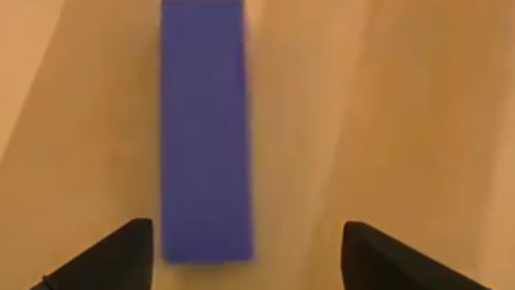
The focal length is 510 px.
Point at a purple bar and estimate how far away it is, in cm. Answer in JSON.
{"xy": [205, 125], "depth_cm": 13.7}
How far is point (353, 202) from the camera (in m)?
0.149
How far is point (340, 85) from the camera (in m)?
0.155
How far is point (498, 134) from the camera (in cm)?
15.5
